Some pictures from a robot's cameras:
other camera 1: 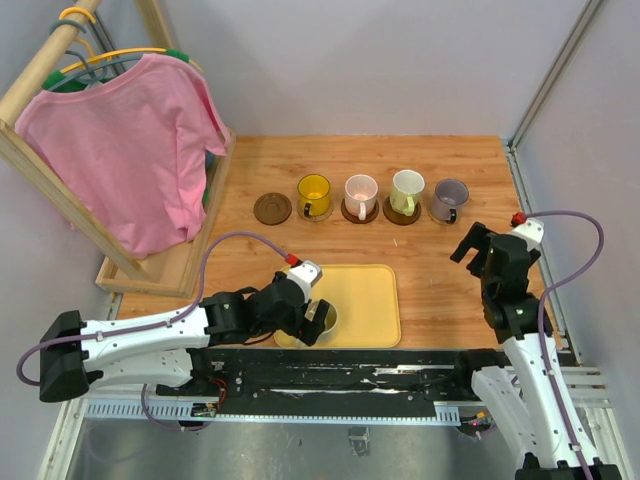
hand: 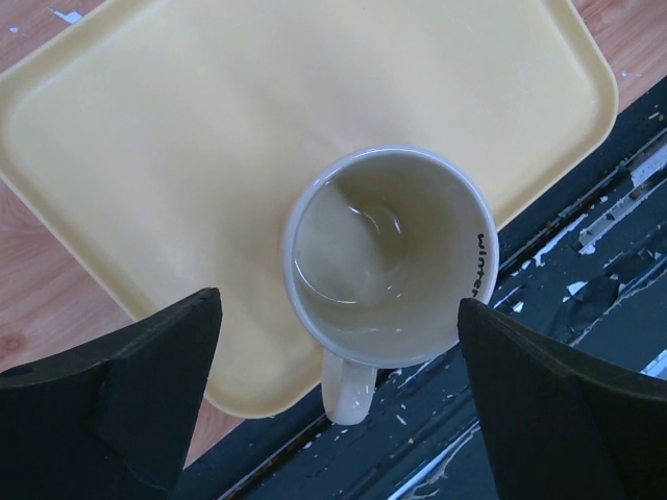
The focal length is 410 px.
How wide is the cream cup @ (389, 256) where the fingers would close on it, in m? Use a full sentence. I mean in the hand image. Side to side, the width of the cream cup @ (389, 256) is about 0.079 m.
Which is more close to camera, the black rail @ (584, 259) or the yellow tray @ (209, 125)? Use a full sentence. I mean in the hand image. Looking at the black rail @ (584, 259) and the yellow tray @ (209, 125), the camera sits closer to the yellow tray.
